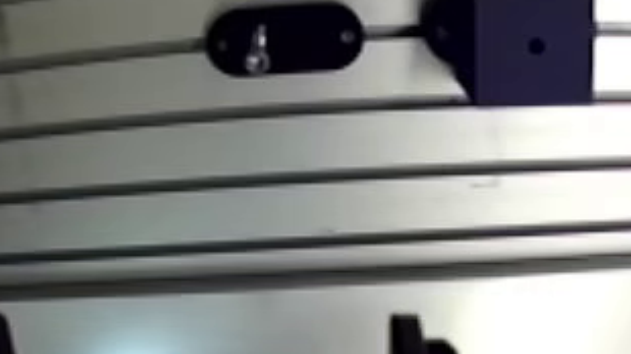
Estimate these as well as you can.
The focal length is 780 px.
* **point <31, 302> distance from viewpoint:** 57.6 cm.
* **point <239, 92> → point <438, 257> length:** 18.9 cm.
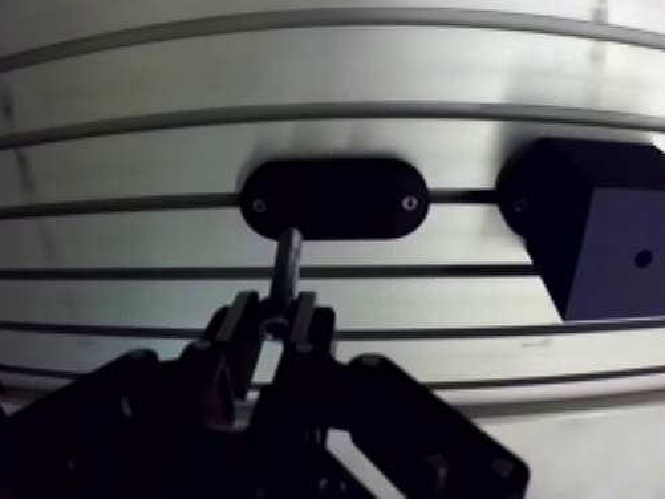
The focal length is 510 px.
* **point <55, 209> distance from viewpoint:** 30.4 cm.
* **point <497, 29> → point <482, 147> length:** 6.6 cm.
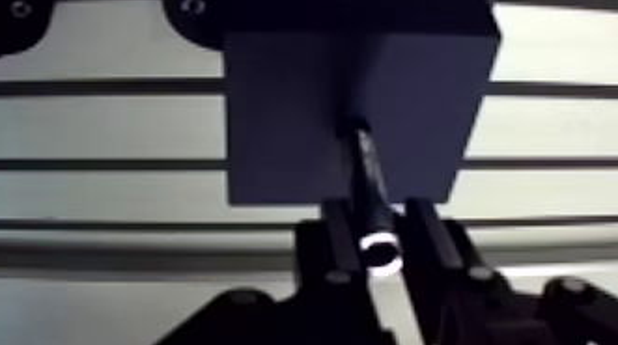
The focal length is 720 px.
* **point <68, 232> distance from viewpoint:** 36.5 cm.
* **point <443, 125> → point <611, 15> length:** 11.5 cm.
